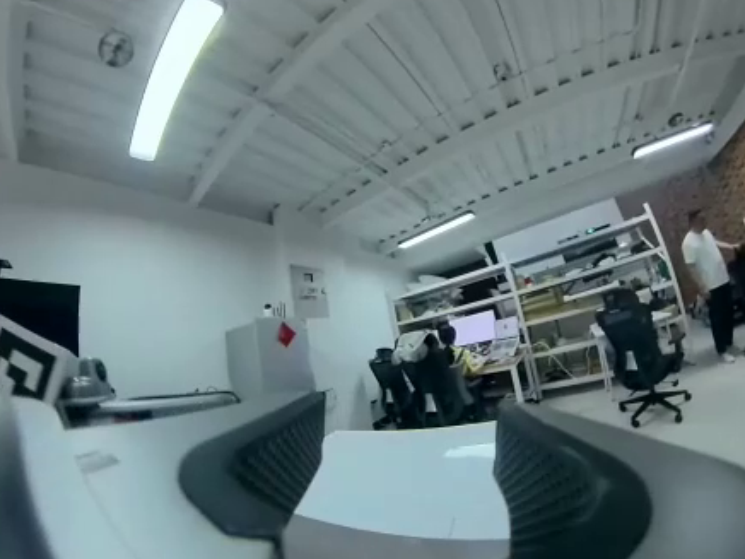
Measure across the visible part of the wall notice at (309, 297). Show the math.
Real size ≈ 60.8 cm
Edge pixels: (306, 267), (311, 317)
Apparent size = sqrt((311 - 306)^2 + (317 - 267)^2) = 50 px
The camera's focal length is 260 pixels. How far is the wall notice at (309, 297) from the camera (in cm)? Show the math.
Distance = focal length * real size / apparent size = 260 * 60.8 / 50 = 316.2 cm
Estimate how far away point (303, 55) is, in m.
1.43
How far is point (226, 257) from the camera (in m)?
2.42
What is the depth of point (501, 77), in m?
2.10
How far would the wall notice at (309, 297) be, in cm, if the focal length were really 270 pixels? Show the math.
Distance = focal length * real size / apparent size = 270 * 60.8 / 50 = 328.3 cm
